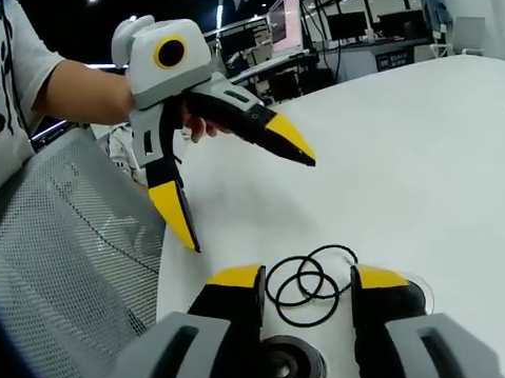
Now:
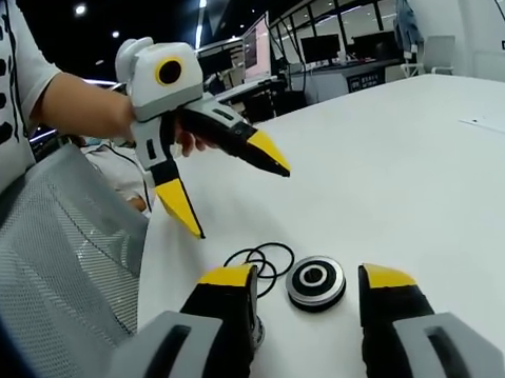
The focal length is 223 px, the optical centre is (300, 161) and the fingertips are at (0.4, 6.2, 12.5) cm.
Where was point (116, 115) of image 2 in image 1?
[119, 101]
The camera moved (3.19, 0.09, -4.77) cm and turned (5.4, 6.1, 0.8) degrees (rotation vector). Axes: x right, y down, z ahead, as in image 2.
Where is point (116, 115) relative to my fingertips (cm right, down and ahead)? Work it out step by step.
In image 1: (119, 101)
Lens distortion: too large to triangulate
Depth: about 19.0 cm
Right of the camera: about -21.4 cm
Down from the camera: about -5.3 cm
From the fingertips = (right, down, depth) - fingertips = (-21.4, -5.3, 19.0) - (0.4, 6.2, 12.5) = (-21.8, -11.5, 6.5) cm
Would closing now pinch that exact spot? no
